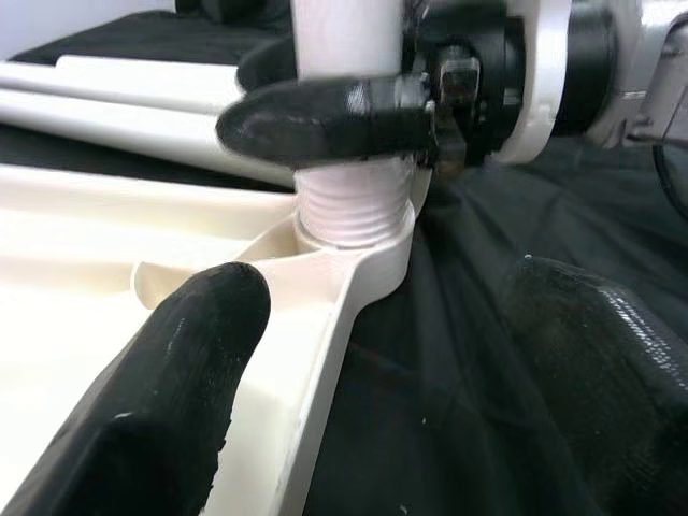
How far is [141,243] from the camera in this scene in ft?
0.629

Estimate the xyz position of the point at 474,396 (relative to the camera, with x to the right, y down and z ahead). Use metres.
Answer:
(0.042, 0.046, 0.144)

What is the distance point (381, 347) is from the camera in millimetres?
161

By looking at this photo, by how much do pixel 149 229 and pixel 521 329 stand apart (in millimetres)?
169

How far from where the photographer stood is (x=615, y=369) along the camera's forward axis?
6.5 centimetres

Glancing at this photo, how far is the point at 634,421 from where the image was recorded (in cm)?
6.1

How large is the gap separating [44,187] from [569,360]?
23.0 centimetres

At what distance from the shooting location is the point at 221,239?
0.637ft

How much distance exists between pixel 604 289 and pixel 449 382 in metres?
0.086

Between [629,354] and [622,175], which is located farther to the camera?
[622,175]

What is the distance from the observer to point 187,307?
0.230 feet

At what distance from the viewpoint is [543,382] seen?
82mm

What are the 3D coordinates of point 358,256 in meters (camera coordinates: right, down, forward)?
(0.004, 0.000, 0.166)

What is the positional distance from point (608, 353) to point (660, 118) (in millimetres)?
127

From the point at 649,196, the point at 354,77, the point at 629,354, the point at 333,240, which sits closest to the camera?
the point at 629,354

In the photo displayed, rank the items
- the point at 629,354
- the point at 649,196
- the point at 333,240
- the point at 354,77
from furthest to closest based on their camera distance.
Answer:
1. the point at 649,196
2. the point at 333,240
3. the point at 354,77
4. the point at 629,354

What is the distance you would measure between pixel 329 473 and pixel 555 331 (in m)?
0.083

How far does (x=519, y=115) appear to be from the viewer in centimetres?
14.2

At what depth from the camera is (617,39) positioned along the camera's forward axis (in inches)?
5.43

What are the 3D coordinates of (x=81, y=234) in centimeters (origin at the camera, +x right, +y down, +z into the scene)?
(-12.3, -1.0, 19.8)

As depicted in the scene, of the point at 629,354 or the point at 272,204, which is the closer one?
the point at 629,354

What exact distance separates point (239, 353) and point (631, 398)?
6.4 cm
